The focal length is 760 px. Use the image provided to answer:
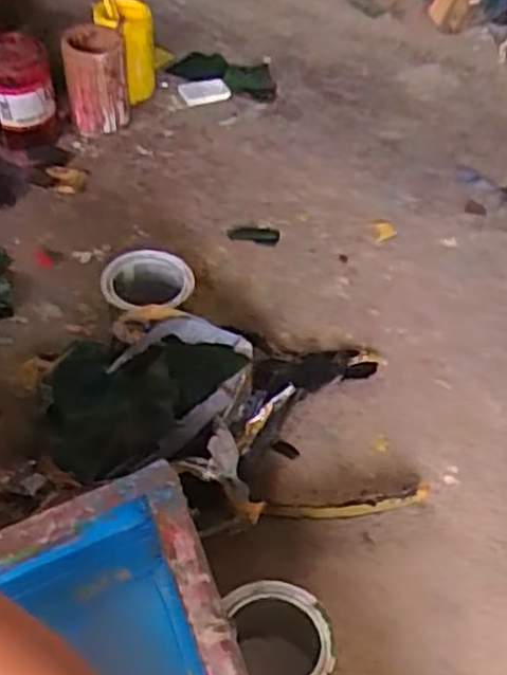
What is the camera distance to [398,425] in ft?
3.04

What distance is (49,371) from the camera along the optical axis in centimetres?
92.5

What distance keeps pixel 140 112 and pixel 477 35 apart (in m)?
0.76

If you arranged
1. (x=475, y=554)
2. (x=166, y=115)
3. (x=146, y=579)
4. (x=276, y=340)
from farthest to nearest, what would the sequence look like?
(x=166, y=115) → (x=276, y=340) → (x=475, y=554) → (x=146, y=579)

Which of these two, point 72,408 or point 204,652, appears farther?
point 72,408

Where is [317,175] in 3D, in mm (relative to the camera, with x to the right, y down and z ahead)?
(100, -250, 1251)

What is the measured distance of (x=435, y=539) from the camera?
0.83m

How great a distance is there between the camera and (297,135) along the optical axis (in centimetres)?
132.5

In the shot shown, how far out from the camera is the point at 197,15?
1584 mm

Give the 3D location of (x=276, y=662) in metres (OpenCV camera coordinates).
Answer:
(0.024, 0.324, 0.719)

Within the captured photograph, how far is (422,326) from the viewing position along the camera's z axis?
1047 millimetres

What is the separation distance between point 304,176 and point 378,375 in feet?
1.36

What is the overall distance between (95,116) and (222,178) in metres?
0.22

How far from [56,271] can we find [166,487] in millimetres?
502

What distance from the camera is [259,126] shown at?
1.34 m

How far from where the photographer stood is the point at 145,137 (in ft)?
4.19

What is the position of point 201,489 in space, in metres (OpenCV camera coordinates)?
(-0.054, 0.160, 0.781)

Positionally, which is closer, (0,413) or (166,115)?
(0,413)

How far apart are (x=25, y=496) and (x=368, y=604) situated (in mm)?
390

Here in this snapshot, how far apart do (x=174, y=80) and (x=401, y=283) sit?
1.865 ft

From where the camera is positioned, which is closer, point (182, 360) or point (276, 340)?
point (182, 360)

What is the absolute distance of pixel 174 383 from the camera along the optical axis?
0.82 metres

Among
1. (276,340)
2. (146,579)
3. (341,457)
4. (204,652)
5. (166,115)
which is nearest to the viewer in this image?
(204,652)
